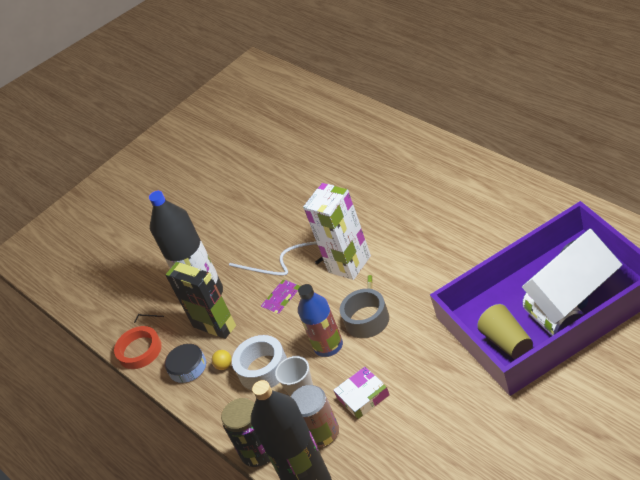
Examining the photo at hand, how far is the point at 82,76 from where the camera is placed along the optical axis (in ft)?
16.485

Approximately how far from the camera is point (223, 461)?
339.9 centimetres

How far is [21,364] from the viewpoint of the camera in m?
3.902

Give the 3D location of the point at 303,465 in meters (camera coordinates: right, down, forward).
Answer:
(-0.030, 0.406, 2.115)

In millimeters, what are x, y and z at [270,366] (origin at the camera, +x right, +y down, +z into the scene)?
(-101, 258, 2397)

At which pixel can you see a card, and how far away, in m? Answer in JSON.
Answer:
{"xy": [280, 296], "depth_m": 2.594}

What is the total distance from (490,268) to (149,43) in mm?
3004

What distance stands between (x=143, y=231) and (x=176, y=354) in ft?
1.537

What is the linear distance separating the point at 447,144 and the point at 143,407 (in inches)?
55.09

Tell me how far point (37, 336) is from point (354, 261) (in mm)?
1777

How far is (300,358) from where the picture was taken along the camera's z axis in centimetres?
234.6

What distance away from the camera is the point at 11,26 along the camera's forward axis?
5027 mm

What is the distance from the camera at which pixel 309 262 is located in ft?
8.679

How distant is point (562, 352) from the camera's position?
2.252 metres

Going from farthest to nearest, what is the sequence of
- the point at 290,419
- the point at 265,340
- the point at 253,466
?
the point at 265,340 > the point at 253,466 > the point at 290,419

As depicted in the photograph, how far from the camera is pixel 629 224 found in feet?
8.098

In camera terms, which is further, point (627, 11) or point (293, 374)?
point (627, 11)
